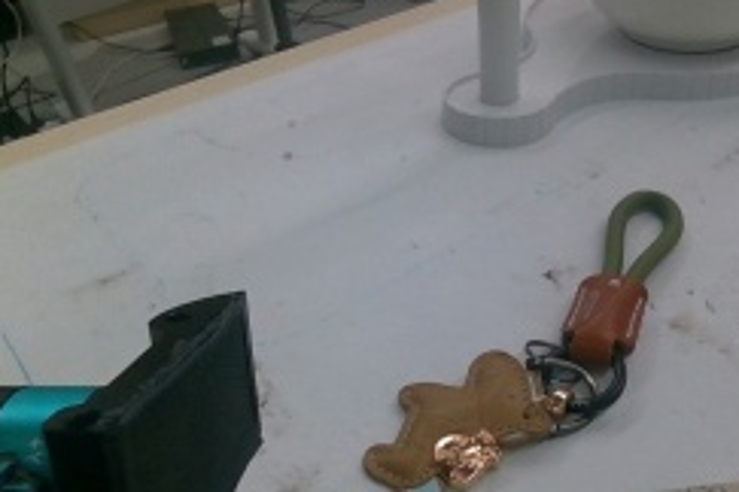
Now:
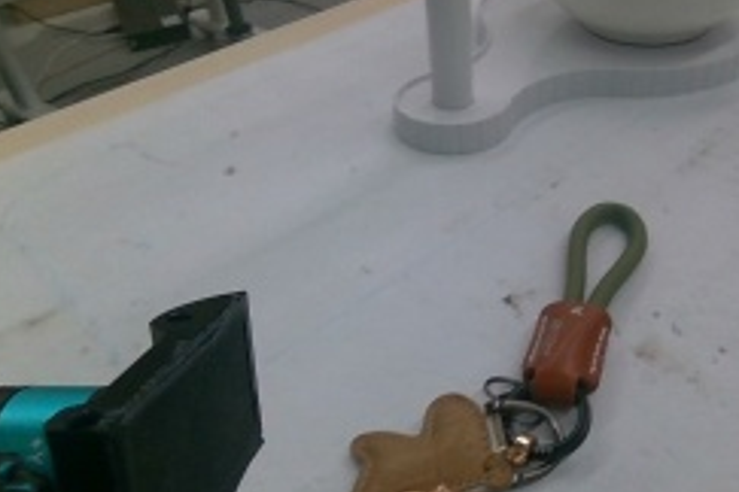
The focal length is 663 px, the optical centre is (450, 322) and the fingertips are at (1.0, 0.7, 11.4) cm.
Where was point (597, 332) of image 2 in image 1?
[634, 302]
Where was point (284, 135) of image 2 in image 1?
[338, 126]
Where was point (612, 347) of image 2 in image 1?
[648, 318]
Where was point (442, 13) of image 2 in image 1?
[493, 19]
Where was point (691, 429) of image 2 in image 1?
[722, 394]
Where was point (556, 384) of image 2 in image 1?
[593, 346]
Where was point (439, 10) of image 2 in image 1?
[490, 16]
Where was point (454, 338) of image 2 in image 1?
[497, 306]
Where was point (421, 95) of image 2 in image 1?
[469, 91]
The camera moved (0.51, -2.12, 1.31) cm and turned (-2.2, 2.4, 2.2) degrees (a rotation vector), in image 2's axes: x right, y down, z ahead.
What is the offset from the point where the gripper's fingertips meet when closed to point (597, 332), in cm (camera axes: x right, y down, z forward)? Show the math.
Same point in image 1: (634, 302)
Lens distortion: small
Without the rotation = (634, 302) rotated by (2.2, -2.4, -2.2) degrees = (603, 270)
Shift in y = 270 - 332 = -62 px
Pixels from centre = 270 - 322 = -52 px
Depth = (focal length * move down - pixels from centre * move ahead) / shift = (663 * (-2.12) - (-52) * 1.31) / (-62) = (-1405.56 - (-68.12)) / (-62) = -1337.44 / (-62) = 21.6 cm
Right of the camera = (x - centre x) * depth / focal length = (597 - 450) * 21.6 / 663 = 4.8 cm
Down from the camera = (y - centre y) * depth / focal length = (332 - 322) * 21.6 / 663 = 0.3 cm
From the fingertips = (right, down, depth) - fingertips = (4.8, 0.3, 21.6) - (1.0, 0.7, 11.4) = (3.8, -0.4, 10.2) cm
Between the fingers? no
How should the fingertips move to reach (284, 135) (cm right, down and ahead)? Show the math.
Same point in image 1: (338, 126)
Lens distortion: small
Without the rotation = (338, 126) rotated by (2.2, -2.4, -2.2) degrees = (300, 101)
Shift in y = 101 - 135 = -34 px
Pixels from centre = 101 - 322 = -221 px
Depth = (focal length * move down - pixels from centre * move ahead) / shift = (663 * (-2.12) - (-221) * 1.31) / (-34) = (-1405.56 - (-289.51)) / (-34) = -1116.05 / (-34) = 32.8 cm
Right of the camera = (x - centre x) * depth / focal length = (284 - 450) * 32.8 / 663 = -8.2 cm
Down from the camera = (y - centre y) * depth / focal length = (135 - 322) * 32.8 / 663 = -9.3 cm
From the fingertips = (right, down, depth) - fingertips = (-8.2, -9.3, 32.8) - (1.0, 0.7, 11.4) = (-9.2, -10.0, 21.4) cm
Between the fingers? no
